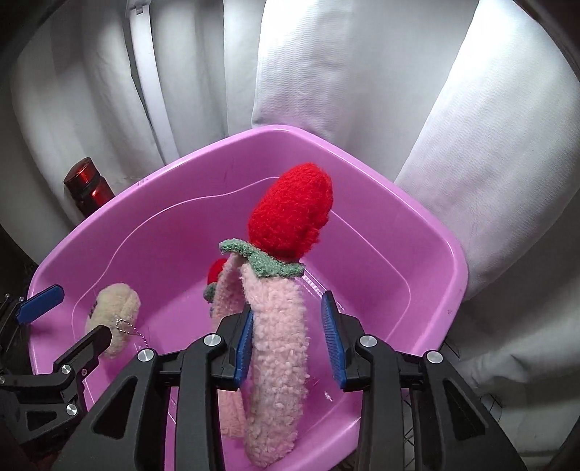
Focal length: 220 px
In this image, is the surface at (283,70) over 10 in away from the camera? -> nope
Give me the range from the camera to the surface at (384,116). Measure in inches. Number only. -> 7.9
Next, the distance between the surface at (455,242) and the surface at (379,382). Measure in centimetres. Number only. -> 13.4
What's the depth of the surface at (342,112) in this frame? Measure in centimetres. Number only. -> 19.2
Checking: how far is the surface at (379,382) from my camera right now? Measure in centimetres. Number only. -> 5.6
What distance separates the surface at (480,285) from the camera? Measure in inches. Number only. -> 5.0
